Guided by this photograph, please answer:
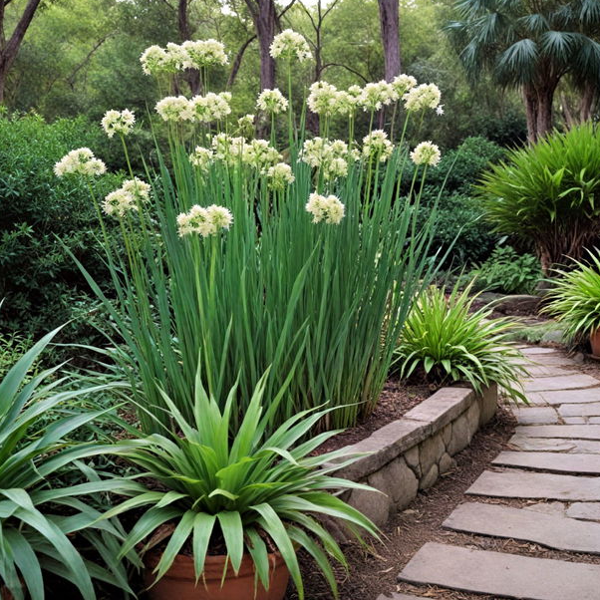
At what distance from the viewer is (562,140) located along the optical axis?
779 cm

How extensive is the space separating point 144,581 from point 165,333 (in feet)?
2.63

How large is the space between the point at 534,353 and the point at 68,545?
492 centimetres

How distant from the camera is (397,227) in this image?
10.4 ft

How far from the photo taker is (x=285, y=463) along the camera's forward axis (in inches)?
82.5

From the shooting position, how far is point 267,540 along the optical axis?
2083 mm

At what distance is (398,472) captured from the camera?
2.93 metres

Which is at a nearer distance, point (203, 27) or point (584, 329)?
point (584, 329)

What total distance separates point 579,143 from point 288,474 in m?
6.50

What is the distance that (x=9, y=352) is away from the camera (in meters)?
3.05

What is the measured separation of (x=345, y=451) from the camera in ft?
7.69

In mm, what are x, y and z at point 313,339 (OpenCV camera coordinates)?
(54, 159, 2868)

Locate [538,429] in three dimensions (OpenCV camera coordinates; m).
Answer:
(1.35, 0.73, 4.02)

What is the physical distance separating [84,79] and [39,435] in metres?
27.3

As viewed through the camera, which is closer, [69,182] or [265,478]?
[265,478]

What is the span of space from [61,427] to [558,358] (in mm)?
4656

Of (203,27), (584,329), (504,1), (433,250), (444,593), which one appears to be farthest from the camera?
(203,27)

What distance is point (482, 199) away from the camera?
931cm

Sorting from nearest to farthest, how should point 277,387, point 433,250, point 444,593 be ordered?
point 444,593 → point 277,387 → point 433,250

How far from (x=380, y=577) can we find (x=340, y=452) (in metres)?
0.53

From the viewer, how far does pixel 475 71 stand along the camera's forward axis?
1621 centimetres

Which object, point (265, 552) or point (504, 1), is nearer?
point (265, 552)

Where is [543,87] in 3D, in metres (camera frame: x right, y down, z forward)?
(5.47, -4.77, 15.93)
